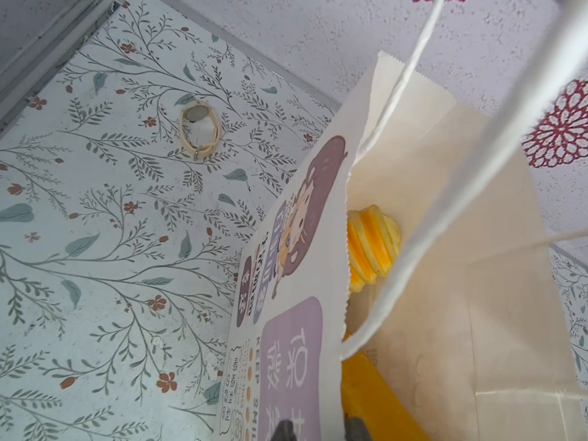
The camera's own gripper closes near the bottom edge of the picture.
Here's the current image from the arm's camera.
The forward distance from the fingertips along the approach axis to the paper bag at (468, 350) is 8cm.
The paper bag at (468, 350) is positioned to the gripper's right.
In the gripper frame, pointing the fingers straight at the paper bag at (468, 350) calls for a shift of 9cm right and 4cm down.
